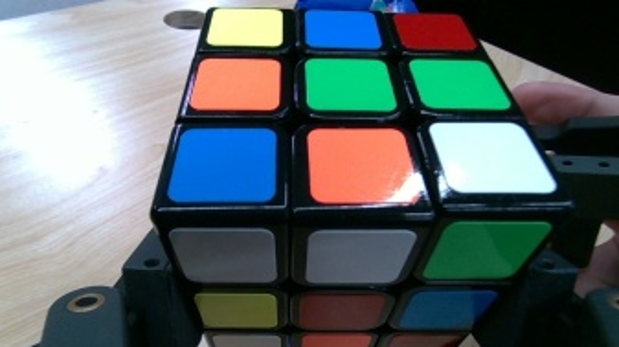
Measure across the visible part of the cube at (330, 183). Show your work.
Physical span ≈ 6.4 cm
Opposite edges: (159, 181), (561, 186)
Span in the image = sqrt((561 - 159)^2 + (186 - 181)^2) = 402 px
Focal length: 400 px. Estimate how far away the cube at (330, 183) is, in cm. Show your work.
Distance from the camera = focal length * physical span / span in the image = 400 * 6.4 / 402 = 6.4 cm
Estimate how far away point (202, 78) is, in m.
0.077
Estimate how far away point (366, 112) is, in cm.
7.2
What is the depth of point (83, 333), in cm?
6.1
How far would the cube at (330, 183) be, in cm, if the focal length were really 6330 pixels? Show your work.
Distance from the camera = focal length * physical span / span in the image = 6330 * 6.4 / 402 = 100.8 cm
